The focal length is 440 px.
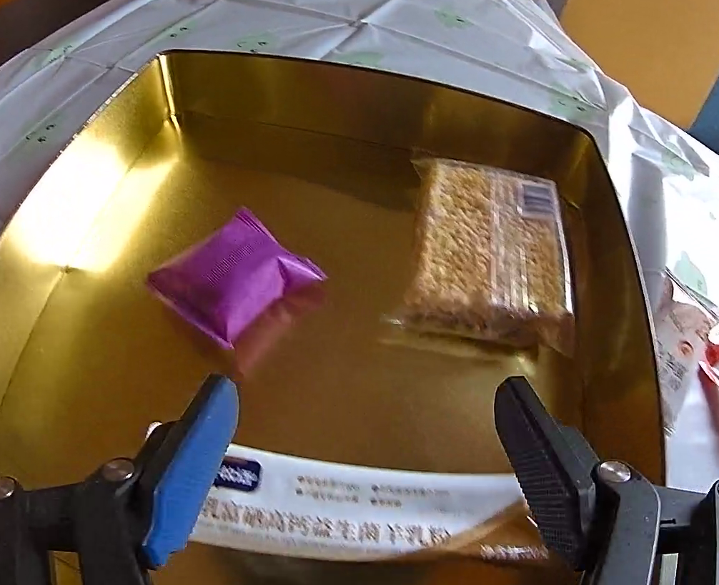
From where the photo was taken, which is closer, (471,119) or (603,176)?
(603,176)

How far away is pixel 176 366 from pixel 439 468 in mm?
121

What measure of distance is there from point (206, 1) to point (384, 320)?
0.41 metres

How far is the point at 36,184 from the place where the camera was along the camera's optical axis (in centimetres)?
16.0

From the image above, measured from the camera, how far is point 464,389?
0.19m

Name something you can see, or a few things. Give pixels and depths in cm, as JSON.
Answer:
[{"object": "gold tin", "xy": [33, 279], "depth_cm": 17.2}, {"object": "white printed pouch", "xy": [362, 508], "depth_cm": 14.4}, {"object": "purple packet", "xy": [236, 275], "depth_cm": 17.9}]

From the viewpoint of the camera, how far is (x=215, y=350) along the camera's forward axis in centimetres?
18.8

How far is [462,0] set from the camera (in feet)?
1.37

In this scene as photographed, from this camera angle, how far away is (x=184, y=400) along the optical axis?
17.5cm

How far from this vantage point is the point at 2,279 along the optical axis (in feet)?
0.49

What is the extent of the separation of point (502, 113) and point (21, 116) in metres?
0.37

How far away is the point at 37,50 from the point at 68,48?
0.166 feet

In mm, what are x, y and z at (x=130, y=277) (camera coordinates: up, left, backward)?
(6, 116, -201)

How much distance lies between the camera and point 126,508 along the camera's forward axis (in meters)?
0.06

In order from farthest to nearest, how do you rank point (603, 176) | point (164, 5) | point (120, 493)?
1. point (164, 5)
2. point (603, 176)
3. point (120, 493)

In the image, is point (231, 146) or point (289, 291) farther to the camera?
point (231, 146)

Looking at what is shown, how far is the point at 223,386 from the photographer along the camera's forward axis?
104 millimetres

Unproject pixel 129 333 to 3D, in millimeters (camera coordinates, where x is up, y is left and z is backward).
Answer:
(-21, 108, -186)
